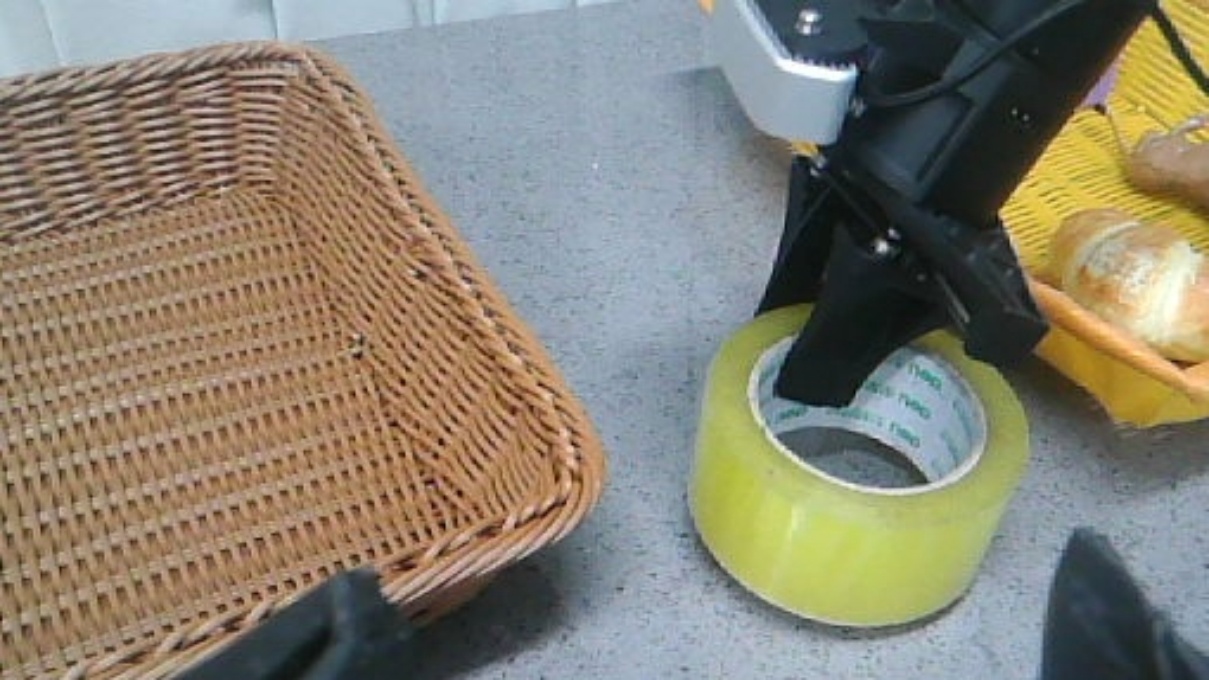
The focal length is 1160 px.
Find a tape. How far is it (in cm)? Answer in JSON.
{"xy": [835, 550], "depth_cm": 36.1}
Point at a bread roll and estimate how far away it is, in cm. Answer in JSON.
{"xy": [1188, 302], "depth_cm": 47.2}
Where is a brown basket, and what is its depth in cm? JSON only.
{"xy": [271, 385], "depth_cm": 44.5}
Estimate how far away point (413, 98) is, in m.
0.656
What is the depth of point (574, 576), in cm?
40.3
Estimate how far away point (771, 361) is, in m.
0.408
